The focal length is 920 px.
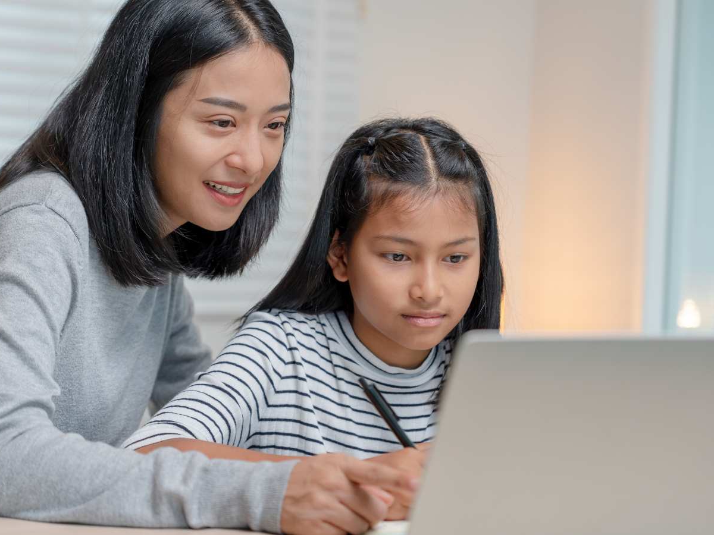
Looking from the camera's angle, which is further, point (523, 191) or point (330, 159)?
point (523, 191)

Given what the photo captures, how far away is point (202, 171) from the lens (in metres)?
1.11

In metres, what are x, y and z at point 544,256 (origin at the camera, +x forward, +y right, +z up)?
(3.00, 0.60, 0.04)

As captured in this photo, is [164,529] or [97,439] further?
[97,439]

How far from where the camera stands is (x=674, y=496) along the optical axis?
0.67 m

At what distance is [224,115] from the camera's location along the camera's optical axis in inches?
42.7

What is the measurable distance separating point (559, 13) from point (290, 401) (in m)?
2.22

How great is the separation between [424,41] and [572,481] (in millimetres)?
2394

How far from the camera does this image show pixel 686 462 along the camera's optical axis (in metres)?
0.66

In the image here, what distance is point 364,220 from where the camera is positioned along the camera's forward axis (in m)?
1.15

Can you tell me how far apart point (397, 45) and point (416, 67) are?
0.09 metres

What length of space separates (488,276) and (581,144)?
5.84ft

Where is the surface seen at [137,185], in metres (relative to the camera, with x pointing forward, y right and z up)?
(1.11, -0.26, 0.10)

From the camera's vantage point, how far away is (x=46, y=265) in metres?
0.90

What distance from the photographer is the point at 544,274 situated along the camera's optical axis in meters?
2.98

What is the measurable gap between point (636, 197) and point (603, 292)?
0.30 m

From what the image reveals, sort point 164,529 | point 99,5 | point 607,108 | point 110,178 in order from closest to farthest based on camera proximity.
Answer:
point 164,529 → point 110,178 → point 99,5 → point 607,108

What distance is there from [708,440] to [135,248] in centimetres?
68

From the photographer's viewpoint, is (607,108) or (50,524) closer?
(50,524)

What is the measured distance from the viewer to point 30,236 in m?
0.91

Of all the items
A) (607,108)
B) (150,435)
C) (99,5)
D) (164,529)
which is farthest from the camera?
(607,108)

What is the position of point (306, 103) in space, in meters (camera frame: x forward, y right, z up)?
(2.63, -0.14, 0.47)

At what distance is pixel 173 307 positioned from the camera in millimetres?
1384
